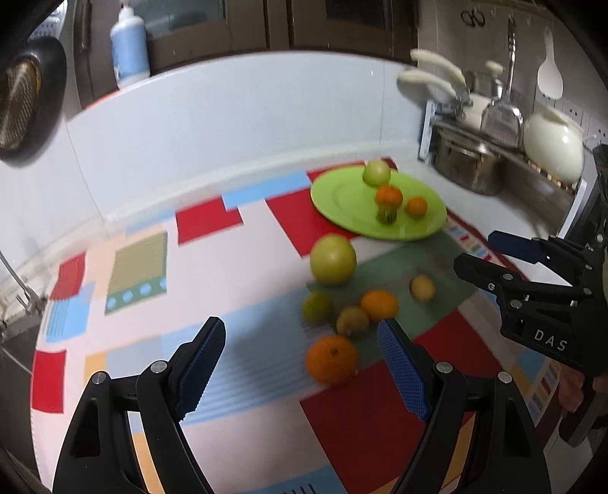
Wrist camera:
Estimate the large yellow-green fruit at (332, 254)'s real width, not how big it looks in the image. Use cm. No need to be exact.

My estimate is 5 centimetres.

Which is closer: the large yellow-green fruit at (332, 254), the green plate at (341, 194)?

The large yellow-green fruit, it seems.

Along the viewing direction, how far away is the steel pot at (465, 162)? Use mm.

Its depth is about 370 millimetres.

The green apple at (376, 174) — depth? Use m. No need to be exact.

Approximately 0.37 metres.

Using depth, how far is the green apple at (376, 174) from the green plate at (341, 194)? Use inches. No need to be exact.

Looks like 3 inches.

